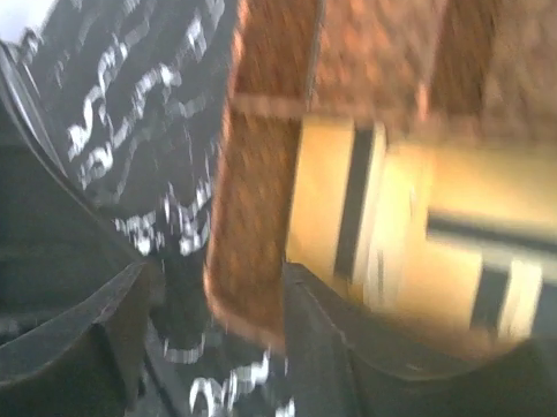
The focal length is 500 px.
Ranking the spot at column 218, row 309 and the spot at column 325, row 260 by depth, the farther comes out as the spot at column 325, row 260.
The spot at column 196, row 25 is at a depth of 0.354 meters.
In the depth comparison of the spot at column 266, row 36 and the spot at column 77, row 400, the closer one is the spot at column 77, row 400.
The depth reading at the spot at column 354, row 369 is 0.074 meters.
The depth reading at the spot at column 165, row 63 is 0.374 meters.
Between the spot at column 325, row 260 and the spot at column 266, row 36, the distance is 0.129 meters.
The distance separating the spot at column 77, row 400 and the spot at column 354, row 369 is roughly 0.042 meters.
